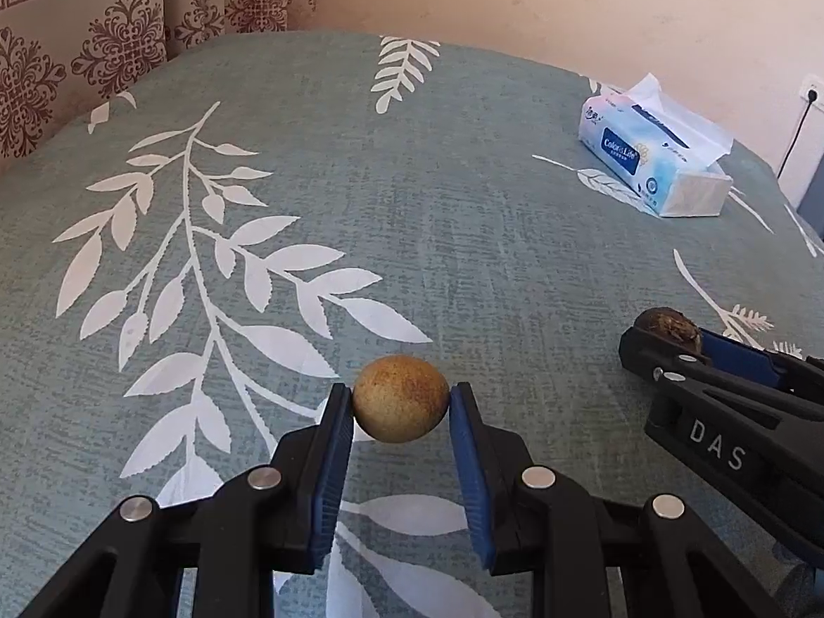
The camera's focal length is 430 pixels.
The tissue box at (637, 146) has a depth from the camera of 289 mm.
The small tan fruit at (399, 400) is approximately 27 mm in width.
The small tan fruit at (399, 400) is at a depth of 113 mm.
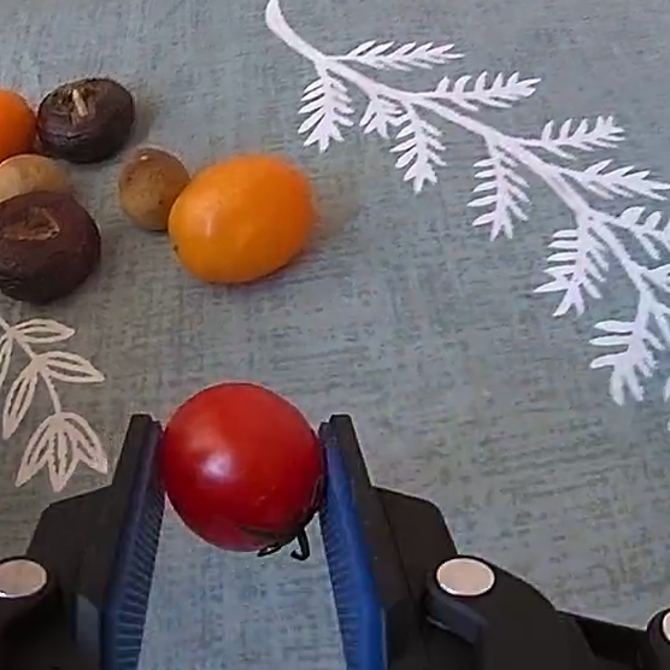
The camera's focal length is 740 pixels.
The dark brown fruit at (37, 245) has a depth from the camera of 234 mm.
The red tomato at (239, 452) is approximately 26 mm in width.
The red tomato at (239, 452) is at a depth of 106 mm.
